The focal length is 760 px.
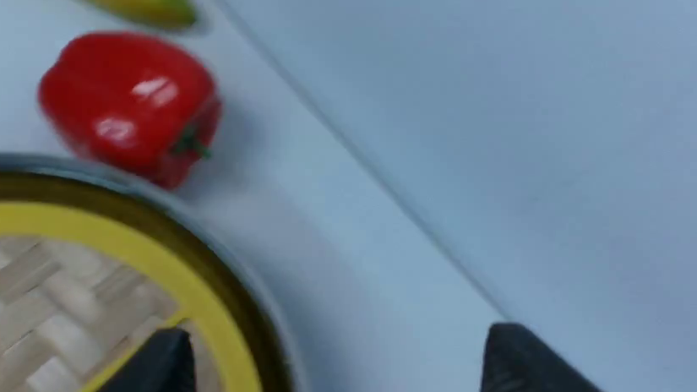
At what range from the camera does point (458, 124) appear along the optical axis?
0.448 metres

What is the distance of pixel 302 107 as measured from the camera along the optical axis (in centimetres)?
46.2

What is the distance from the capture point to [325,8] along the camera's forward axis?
46.1 cm

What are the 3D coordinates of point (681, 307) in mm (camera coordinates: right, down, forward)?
(178, 60, 422)

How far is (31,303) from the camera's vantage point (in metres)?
0.307

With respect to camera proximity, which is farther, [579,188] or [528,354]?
[579,188]

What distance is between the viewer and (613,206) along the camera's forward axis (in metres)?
0.402

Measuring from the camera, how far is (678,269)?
401mm

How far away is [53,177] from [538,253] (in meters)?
0.290

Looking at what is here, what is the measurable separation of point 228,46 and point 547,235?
220 mm

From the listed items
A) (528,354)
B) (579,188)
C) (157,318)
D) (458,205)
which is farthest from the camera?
(458,205)

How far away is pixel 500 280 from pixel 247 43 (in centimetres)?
21.7

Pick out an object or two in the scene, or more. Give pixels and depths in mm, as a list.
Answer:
- lid [12,322]: 303 mm

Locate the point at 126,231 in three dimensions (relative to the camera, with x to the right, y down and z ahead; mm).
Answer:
(-93, 15, 318)

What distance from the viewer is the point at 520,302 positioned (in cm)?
49.6

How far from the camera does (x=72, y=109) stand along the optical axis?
35.6 centimetres

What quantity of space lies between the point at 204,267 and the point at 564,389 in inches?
9.64

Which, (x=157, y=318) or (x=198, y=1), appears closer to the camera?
(x=157, y=318)
